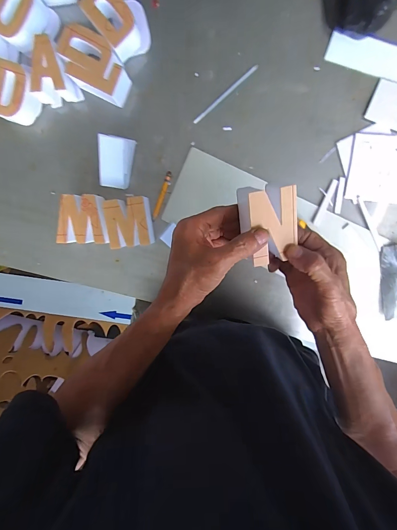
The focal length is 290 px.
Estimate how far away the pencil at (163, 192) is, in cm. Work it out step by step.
Opposite edges: (170, 172), (153, 220)
True size parallel to the image plane ≈ 9.2 cm
Size in pixels = √((170 − 153)² + (220 − 172)²) = 51 px
Distance from the camera = focal length × true size / size in pixels = 290 × 9.2 / 51 = 52.3 cm
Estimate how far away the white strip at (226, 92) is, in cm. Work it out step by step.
Opposite edges: (193, 123), (258, 65)
True size parallel to the image plane ≈ 14.8 cm
Size in pixels = √((258 − 193)² + (123 − 65)²) = 87 px
Distance from the camera = focal length × true size / size in pixels = 290 × 14.8 / 87 = 49.3 cm
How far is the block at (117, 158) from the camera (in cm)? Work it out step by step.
Opposite edges: (117, 136), (117, 189)
True size parallel to the image plane ≈ 8.9 cm
Size in pixels = 189 − 136 = 53 px
Distance from the camera = focal length × true size / size in pixels = 290 × 8.9 / 53 = 48.7 cm
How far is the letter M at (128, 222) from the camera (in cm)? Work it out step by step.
Opposite edges: (127, 197), (134, 246)
True size parallel to the image plane ≈ 8.8 cm
Size in pixels = √((134 − 127)² + (246 − 197)²) = 49 px
Distance from the camera = focal length × true size / size in pixels = 290 × 8.8 / 49 = 52.1 cm
